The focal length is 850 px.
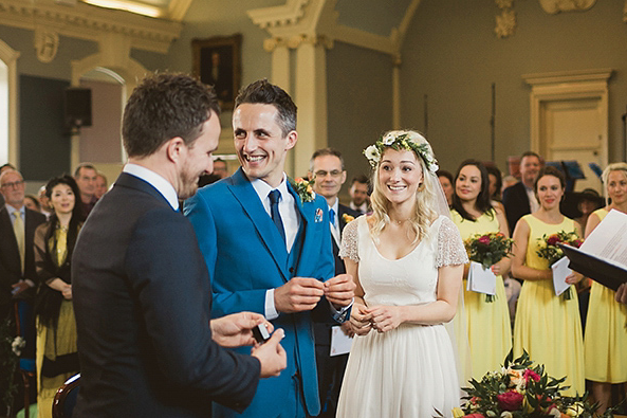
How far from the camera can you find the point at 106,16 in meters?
13.0

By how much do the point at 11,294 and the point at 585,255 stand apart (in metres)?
5.83

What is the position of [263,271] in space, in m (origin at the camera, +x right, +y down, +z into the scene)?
(-0.14, 0.18, 2.49)

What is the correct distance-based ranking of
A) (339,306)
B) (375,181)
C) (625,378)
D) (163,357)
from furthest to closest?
(625,378) → (375,181) → (339,306) → (163,357)

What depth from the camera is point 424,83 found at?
14.8 meters

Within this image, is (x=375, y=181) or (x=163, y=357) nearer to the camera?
(x=163, y=357)

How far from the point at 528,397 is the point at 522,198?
21.1 ft

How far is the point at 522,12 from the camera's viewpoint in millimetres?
13898

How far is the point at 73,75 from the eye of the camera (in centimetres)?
1286

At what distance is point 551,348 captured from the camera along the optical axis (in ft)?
18.3

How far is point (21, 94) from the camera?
1227cm

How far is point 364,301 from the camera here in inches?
143

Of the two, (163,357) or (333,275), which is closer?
(163,357)

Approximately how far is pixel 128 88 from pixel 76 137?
57.0 inches

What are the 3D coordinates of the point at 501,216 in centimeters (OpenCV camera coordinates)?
(134, 5, 596)

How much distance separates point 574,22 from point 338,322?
12.0m

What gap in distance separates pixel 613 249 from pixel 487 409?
0.61m

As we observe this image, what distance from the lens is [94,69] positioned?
13.3 meters

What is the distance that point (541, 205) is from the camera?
19.5 feet

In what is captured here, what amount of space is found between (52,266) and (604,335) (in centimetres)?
390

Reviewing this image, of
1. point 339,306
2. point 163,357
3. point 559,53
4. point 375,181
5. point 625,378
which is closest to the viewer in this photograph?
point 163,357

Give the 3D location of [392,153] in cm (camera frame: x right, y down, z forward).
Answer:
(35, -24, 371)
